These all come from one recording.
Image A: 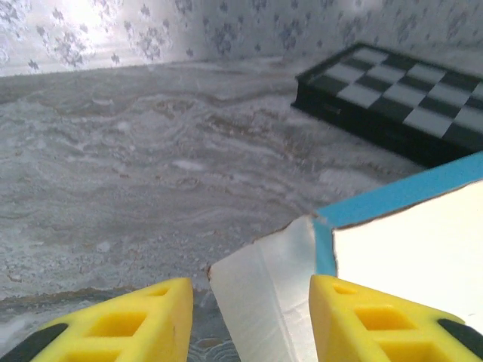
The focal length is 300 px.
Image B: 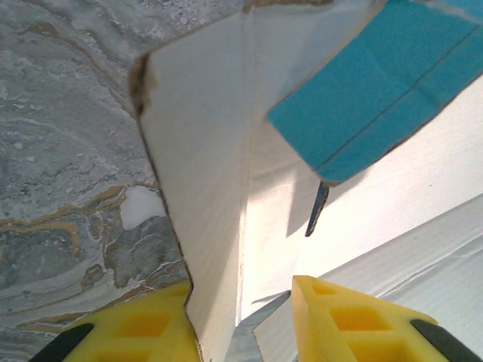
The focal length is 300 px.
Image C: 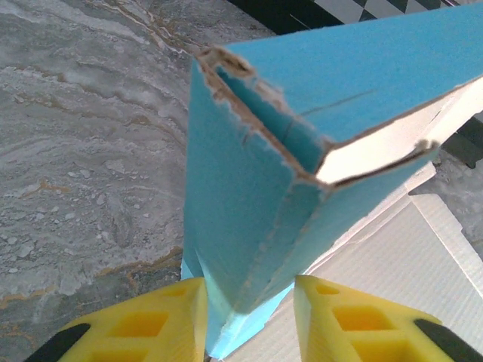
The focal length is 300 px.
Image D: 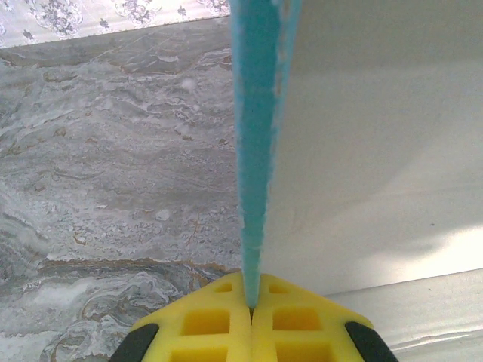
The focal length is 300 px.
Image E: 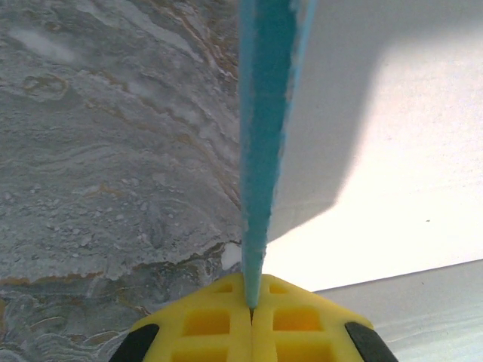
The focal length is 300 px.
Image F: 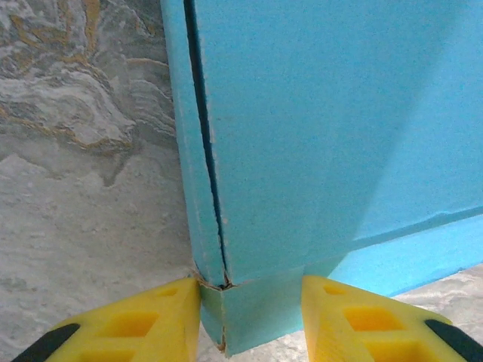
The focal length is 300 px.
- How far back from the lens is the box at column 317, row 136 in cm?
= 9.2
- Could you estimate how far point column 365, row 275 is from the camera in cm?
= 11.0
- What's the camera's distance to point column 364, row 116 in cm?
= 9.7
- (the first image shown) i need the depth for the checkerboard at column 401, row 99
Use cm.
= 34.2
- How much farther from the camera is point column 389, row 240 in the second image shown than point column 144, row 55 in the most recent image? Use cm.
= 6.9
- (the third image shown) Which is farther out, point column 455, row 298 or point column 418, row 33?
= point column 455, row 298
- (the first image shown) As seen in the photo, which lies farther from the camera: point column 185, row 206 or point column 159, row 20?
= point column 159, row 20
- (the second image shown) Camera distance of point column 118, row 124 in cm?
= 13.4
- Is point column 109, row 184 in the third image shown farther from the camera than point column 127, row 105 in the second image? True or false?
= true
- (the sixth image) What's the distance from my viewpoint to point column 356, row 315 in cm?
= 7.0
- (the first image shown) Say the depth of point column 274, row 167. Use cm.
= 31.2
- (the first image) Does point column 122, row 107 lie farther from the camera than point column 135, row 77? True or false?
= false
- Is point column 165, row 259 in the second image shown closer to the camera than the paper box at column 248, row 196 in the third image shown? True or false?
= false
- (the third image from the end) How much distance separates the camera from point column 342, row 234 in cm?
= 10.5
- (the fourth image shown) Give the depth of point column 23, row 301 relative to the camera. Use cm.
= 19.0
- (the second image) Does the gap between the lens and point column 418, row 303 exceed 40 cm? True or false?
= false
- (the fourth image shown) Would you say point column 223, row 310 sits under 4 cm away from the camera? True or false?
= false
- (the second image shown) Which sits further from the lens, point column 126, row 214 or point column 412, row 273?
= point column 412, row 273
